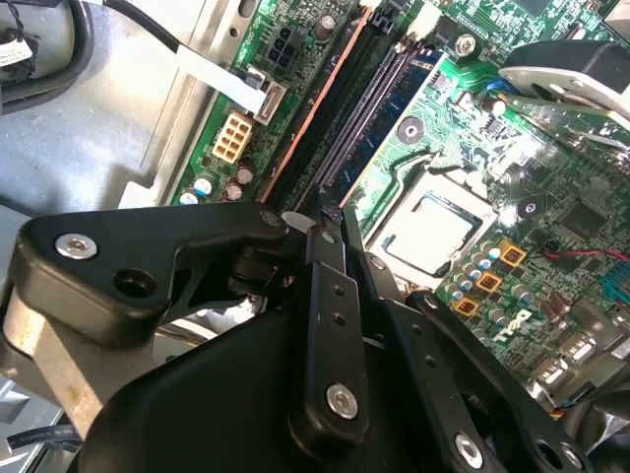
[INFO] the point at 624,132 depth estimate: 10.8 centimeters
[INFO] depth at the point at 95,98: 17.7 centimeters
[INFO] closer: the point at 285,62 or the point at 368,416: the point at 368,416
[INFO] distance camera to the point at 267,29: 15.3 centimeters
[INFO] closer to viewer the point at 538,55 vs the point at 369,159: the point at 538,55
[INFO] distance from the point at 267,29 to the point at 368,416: 14.5 centimeters
